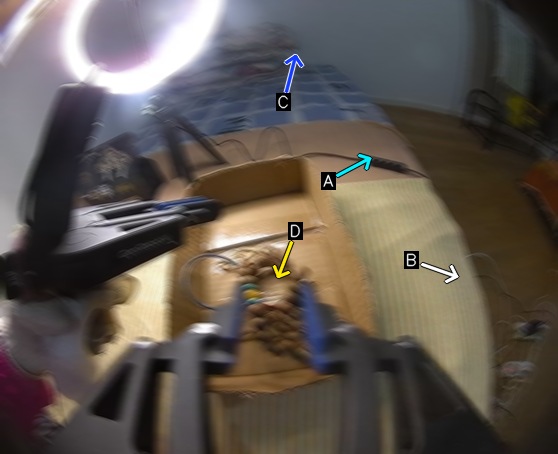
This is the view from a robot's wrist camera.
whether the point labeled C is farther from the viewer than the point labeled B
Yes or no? Yes.
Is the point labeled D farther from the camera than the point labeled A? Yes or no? No.
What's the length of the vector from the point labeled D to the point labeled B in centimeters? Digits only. 23.7
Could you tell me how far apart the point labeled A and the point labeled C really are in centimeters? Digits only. 126.4
